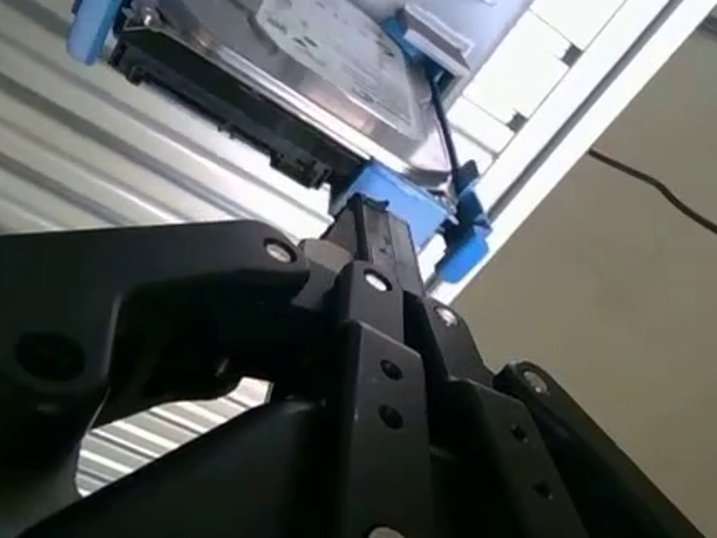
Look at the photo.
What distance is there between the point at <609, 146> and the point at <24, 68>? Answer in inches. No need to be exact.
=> It comes to 43 inches.
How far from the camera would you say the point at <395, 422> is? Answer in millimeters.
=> Roughly 86 millimeters.
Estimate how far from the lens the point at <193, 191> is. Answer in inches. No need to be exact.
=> The point at <193, 191> sits about 14 inches away.
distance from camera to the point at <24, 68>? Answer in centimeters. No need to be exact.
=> Around 31 centimeters.
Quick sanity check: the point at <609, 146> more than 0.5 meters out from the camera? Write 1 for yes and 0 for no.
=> 1
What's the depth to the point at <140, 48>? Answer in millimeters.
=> About 156 millimeters from the camera.
